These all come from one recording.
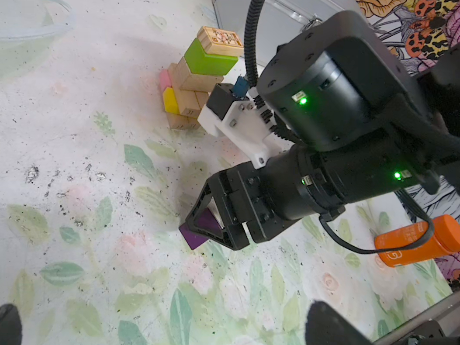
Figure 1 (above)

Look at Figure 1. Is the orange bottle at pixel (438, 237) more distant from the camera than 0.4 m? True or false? true
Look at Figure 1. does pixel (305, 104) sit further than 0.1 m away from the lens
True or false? true
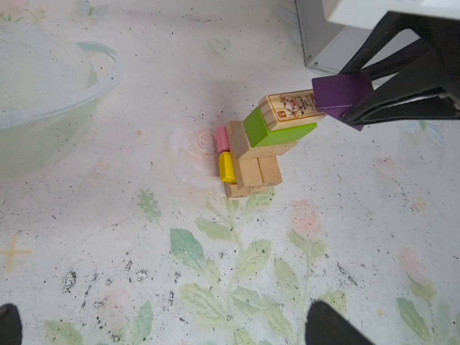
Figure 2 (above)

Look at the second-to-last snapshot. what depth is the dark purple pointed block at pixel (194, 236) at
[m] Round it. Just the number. 0.35
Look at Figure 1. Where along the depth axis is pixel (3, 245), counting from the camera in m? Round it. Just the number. 0.22
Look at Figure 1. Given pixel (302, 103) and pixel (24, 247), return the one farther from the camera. pixel (24, 247)
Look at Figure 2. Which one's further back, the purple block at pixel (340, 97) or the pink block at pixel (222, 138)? pink block
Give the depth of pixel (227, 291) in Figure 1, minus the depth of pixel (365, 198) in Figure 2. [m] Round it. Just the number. -0.11
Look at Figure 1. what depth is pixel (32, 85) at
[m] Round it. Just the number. 0.30
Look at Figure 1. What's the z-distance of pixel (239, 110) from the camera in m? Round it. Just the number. 0.30
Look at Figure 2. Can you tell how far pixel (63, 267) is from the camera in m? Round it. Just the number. 0.26
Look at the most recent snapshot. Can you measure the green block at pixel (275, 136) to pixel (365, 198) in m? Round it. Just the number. 0.22
